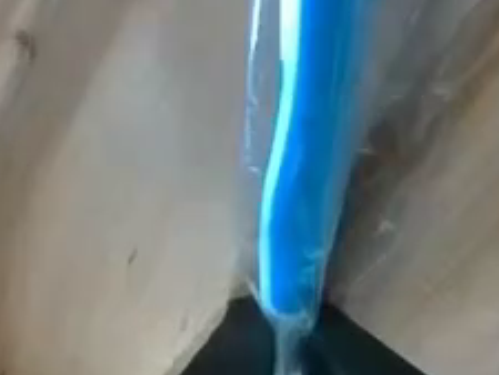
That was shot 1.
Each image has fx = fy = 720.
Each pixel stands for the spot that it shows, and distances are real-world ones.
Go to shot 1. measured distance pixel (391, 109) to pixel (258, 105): 13mm
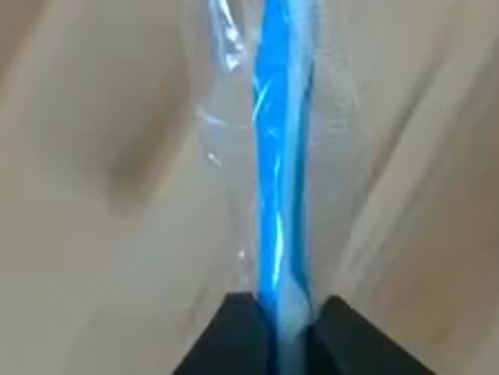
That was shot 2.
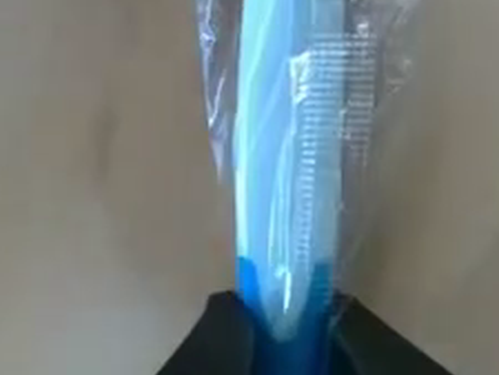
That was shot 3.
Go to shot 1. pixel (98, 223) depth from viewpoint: 83mm
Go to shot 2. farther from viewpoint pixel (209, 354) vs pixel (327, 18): Pixel (327, 18)
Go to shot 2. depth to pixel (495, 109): 181mm
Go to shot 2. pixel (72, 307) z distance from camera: 166mm
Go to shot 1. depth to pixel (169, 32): 69mm
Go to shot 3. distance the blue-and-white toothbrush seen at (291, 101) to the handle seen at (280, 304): 25mm
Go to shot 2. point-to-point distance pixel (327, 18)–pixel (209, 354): 112mm
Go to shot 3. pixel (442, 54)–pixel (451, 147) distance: 12mm
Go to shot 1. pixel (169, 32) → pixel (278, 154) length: 17mm
